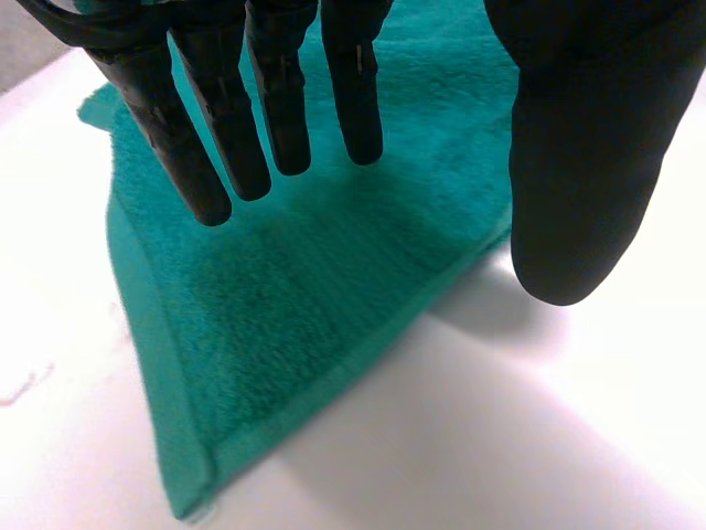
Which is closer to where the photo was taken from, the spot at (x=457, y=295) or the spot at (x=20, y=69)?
the spot at (x=457, y=295)
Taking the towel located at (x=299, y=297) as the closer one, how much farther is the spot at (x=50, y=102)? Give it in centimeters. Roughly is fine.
31 centimetres
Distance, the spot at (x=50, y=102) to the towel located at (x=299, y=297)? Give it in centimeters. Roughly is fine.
47 centimetres
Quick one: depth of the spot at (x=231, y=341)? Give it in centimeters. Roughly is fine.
15 centimetres
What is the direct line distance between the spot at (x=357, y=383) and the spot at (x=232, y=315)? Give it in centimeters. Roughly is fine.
6 centimetres
